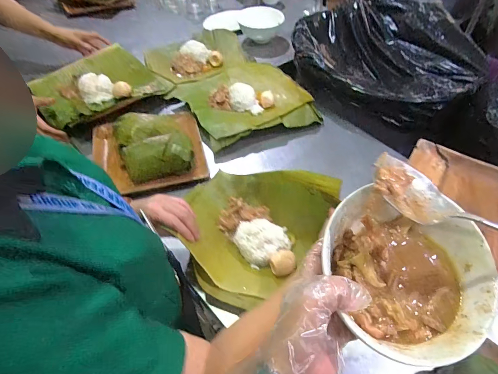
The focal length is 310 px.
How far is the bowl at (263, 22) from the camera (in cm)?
124.7
